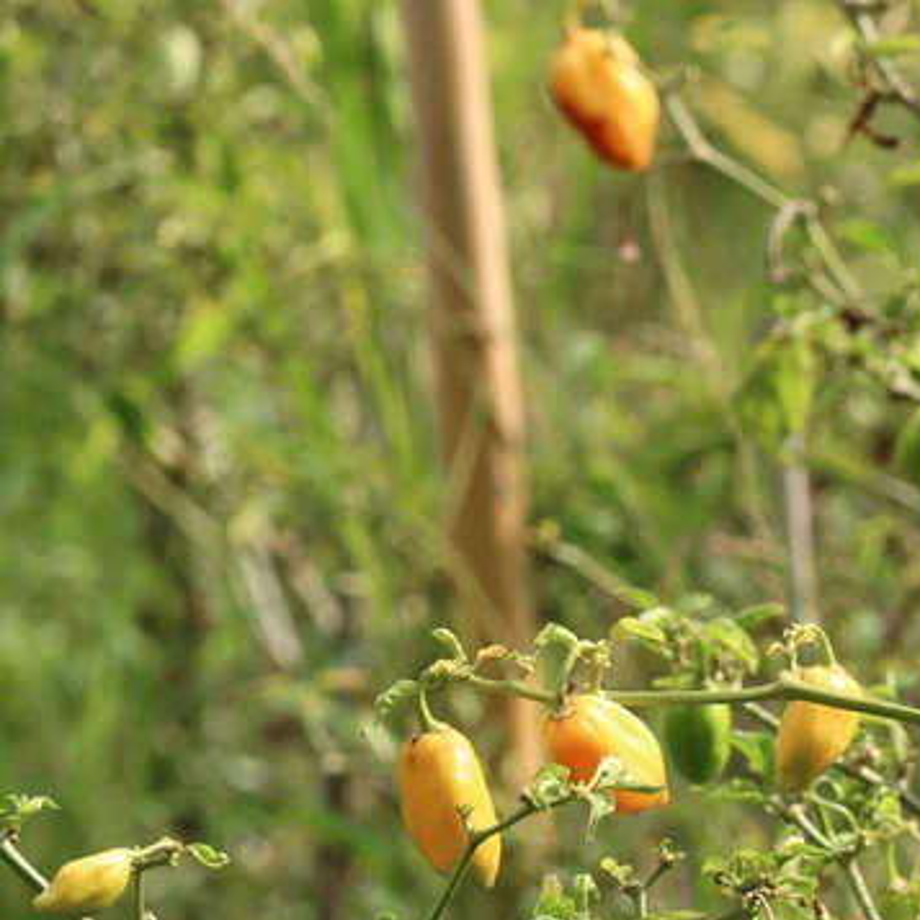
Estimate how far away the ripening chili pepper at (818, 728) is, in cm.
182.5
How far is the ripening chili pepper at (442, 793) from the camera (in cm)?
181.8
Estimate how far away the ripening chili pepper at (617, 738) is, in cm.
180.9
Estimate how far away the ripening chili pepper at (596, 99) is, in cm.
226.2
